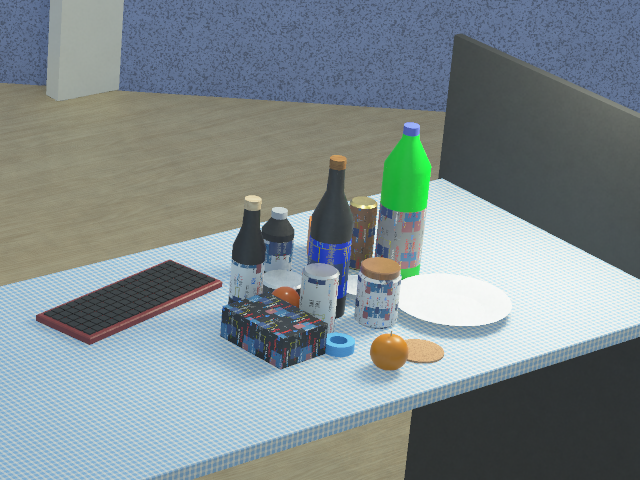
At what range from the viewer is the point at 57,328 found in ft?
14.063

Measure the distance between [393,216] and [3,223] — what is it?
2.380 meters

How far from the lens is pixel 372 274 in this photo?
4.365 meters

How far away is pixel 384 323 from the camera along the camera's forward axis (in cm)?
440.0

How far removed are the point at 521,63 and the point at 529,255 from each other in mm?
391

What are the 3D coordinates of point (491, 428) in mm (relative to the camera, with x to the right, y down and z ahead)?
(361, 397, 5135)

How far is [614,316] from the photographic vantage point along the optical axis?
14.907 feet

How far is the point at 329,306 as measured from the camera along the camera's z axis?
4.327m

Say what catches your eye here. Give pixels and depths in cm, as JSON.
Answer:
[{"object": "can", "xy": [362, 230], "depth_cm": 459.7}, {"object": "coaster", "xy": [424, 351], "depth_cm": 433.0}]

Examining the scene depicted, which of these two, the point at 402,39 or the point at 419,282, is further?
the point at 402,39

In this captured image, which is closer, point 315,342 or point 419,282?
point 315,342

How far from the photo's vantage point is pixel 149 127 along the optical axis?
292.58 inches

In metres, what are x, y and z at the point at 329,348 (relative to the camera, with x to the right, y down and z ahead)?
(0.017, 0.191, 4.288)

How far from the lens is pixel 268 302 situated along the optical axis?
14.204ft

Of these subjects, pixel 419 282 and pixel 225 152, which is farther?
pixel 225 152

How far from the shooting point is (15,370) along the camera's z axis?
413.8 centimetres

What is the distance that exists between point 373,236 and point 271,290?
10.56 inches

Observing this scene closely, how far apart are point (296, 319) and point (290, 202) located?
272.4 cm
